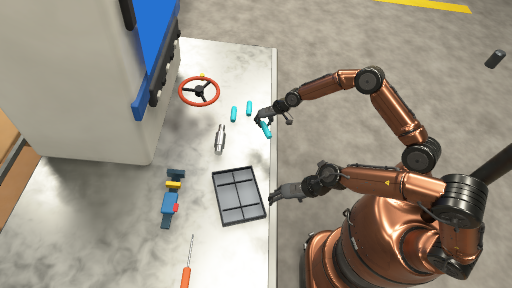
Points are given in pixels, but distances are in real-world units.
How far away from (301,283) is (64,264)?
4.468ft

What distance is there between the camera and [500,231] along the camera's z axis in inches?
91.40

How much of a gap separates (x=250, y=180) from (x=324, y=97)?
1.848 meters

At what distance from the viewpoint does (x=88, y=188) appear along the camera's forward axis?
125.6 centimetres

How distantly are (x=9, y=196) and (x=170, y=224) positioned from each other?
108.1 cm

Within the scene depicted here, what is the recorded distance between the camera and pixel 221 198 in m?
1.287

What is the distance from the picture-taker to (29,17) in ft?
2.537

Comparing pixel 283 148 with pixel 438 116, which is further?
pixel 438 116

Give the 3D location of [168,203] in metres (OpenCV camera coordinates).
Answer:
(-0.344, 0.234, 1.221)

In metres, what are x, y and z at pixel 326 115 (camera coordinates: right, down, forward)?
(0.640, -0.259, 2.820)

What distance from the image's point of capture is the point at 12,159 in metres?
1.229

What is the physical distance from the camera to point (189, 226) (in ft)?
3.973

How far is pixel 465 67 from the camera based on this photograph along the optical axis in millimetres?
3503

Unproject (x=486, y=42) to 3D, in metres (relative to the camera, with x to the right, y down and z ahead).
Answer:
(2.869, -1.263, 3.867)

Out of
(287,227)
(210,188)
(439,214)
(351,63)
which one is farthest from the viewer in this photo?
(351,63)

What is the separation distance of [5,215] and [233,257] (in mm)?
1278

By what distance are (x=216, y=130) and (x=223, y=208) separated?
41.0 centimetres

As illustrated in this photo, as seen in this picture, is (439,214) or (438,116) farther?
(438,116)

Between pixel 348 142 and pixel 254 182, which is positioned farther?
pixel 348 142

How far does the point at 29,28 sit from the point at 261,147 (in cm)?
96.1

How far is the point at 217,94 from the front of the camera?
1465 millimetres

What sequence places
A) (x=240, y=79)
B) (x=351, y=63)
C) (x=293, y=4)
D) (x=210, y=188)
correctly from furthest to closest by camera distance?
(x=293, y=4), (x=351, y=63), (x=240, y=79), (x=210, y=188)

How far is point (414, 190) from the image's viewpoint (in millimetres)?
690
